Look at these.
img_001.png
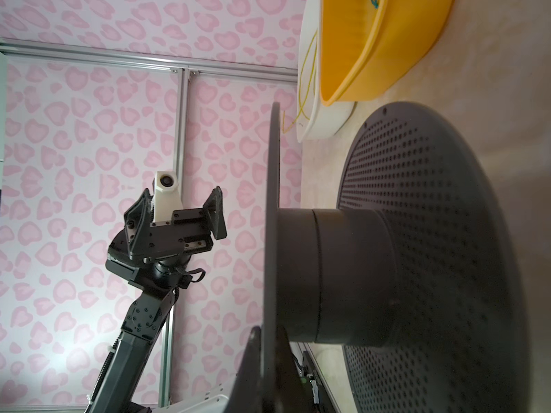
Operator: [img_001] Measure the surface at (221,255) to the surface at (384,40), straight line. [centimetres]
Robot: 68.9 centimeters
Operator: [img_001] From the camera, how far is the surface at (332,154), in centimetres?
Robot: 45.0 centimeters
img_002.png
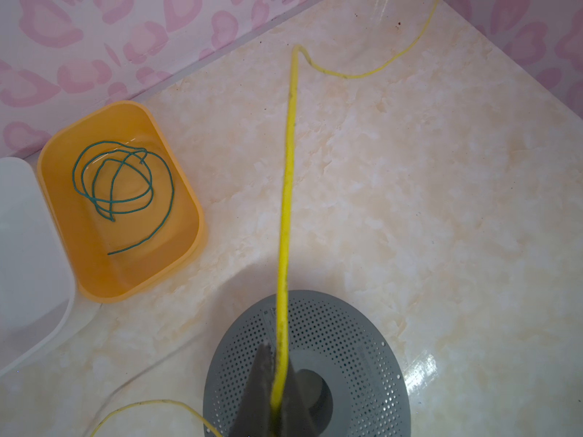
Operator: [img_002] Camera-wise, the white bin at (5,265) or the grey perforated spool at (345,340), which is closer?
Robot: the grey perforated spool
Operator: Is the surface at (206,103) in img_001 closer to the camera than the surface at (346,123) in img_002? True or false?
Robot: false
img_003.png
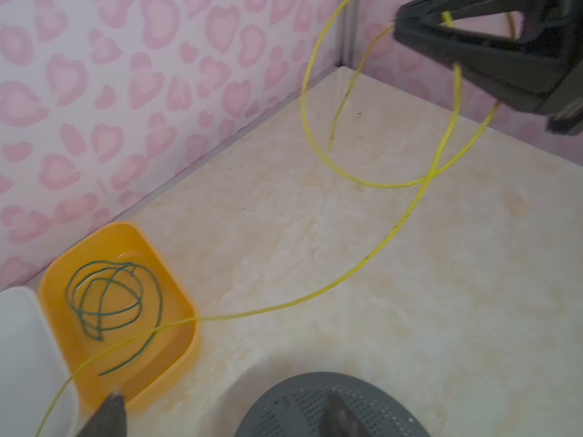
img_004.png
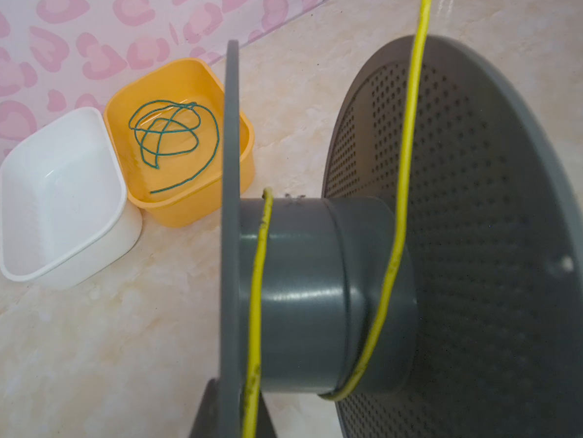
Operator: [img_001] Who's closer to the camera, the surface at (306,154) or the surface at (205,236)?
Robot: the surface at (205,236)
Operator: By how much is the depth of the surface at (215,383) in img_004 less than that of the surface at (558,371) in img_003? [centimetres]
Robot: 36.0 centimeters
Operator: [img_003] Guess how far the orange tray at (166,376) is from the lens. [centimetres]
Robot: 37.5 centimeters
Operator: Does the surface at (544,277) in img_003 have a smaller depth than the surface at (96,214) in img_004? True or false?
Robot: false
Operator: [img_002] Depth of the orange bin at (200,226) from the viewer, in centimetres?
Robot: 28.3 centimeters
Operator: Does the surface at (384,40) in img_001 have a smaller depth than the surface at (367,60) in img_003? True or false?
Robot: true
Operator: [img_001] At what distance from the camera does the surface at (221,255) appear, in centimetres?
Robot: 76.2 centimeters
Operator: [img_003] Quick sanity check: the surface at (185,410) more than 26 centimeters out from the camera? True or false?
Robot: true
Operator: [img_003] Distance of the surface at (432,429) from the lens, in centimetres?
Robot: 41.1 centimeters
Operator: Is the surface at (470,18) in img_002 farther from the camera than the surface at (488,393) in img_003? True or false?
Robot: true
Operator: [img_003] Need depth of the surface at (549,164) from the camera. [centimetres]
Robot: 62.2 centimeters
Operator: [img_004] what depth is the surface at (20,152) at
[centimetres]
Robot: 42.0 centimeters
